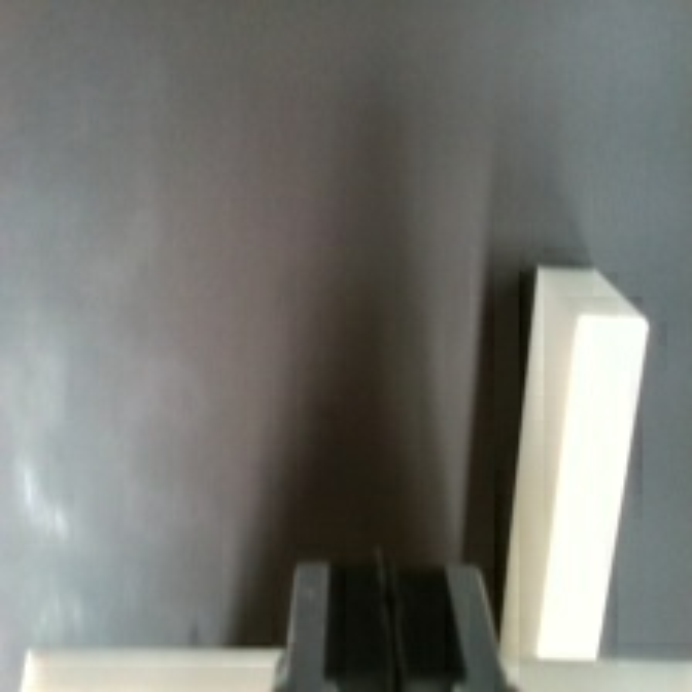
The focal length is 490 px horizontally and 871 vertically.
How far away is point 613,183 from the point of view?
0.160m

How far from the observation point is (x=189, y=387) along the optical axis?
17.0 cm

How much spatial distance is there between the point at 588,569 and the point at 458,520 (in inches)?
1.79

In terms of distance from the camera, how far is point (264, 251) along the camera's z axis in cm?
16.1

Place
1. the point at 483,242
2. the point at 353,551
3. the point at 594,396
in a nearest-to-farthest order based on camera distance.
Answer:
the point at 594,396
the point at 483,242
the point at 353,551

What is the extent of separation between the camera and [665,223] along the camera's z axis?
6.45 inches

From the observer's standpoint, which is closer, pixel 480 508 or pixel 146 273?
pixel 146 273

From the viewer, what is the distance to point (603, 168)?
0.522 ft

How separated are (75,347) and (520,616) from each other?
0.164 meters

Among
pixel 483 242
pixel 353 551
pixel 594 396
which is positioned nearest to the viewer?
pixel 594 396

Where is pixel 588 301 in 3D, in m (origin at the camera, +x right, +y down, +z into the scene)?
(0.071, -0.007, 0.146)

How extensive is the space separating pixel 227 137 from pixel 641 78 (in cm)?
13.1

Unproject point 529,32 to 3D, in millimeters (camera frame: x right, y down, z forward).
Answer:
(55, -53, 150)

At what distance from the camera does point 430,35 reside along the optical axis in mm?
149

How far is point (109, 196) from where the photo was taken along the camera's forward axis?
0.511ft

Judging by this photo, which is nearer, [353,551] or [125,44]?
[125,44]

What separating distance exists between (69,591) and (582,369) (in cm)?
18.5

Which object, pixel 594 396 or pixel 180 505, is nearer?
pixel 594 396

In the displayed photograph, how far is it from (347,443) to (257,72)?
77 millimetres

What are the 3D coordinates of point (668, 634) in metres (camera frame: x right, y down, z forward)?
(0.129, 0.067, 0.199)

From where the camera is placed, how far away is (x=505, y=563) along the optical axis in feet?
0.619

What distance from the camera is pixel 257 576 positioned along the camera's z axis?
0.611 feet

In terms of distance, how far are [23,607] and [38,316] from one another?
69mm
